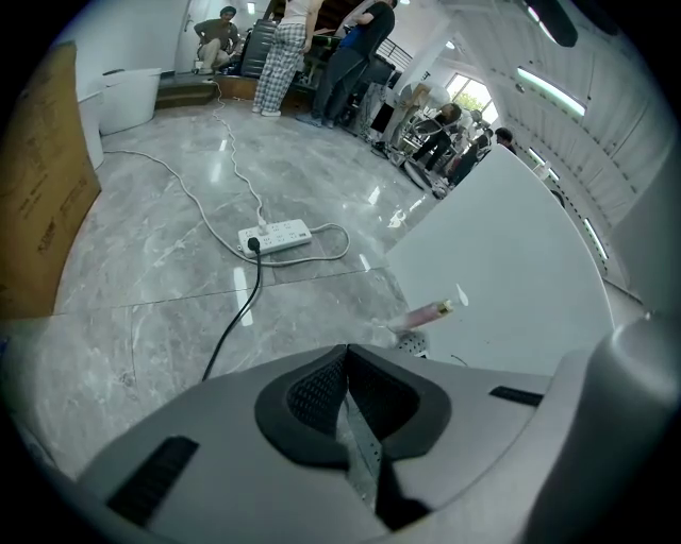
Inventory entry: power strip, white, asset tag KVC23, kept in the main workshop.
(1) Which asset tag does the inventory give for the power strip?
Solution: KVC23
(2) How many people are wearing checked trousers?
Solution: Just one
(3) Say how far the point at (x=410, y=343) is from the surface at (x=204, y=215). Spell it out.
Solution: Eighty centimetres.
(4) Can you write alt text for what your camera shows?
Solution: A fisheye view from a gripper over a shiny grey marbled floor, with cables nearby and several people in the background.
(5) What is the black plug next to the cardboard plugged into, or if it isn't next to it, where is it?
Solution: The black plug isn't next to the cardboard; it is in the white power strip on the floor.
